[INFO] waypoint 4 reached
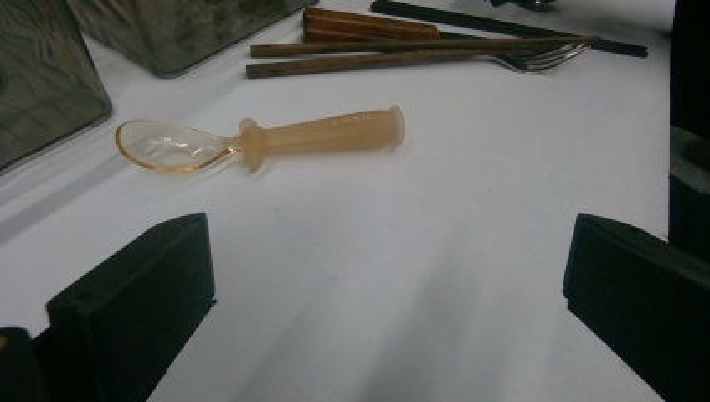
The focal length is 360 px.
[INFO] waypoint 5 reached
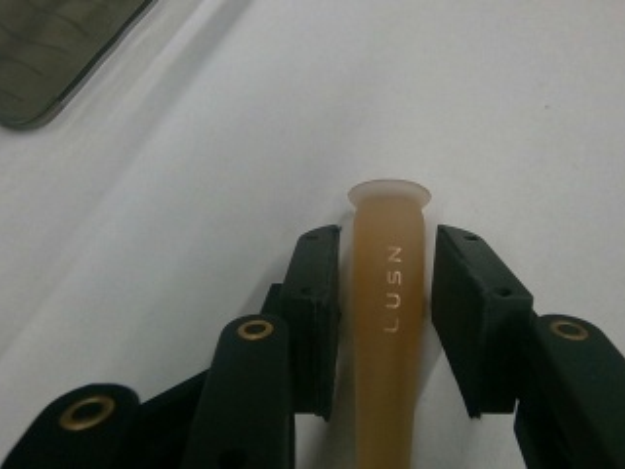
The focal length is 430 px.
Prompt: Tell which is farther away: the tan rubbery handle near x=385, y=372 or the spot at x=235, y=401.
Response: tan rubbery handle near x=385, y=372

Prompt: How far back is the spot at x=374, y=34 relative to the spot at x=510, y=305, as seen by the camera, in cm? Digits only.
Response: 7.4

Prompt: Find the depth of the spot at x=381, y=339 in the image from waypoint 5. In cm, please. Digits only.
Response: 8.3

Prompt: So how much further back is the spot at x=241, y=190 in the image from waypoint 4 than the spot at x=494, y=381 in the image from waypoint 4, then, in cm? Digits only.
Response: 3.4

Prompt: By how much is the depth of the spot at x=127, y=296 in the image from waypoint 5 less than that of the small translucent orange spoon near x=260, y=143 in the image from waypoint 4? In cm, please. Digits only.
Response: 5.5

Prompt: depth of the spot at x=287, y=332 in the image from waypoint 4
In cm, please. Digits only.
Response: 13.0

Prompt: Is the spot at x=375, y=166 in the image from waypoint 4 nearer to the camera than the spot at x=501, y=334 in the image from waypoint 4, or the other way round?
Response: spot at x=501, y=334 in the image from waypoint 4

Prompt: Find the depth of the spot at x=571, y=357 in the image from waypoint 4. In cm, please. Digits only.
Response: 14.0

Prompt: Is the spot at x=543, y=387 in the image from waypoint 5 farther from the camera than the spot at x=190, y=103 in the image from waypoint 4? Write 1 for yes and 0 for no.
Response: 0

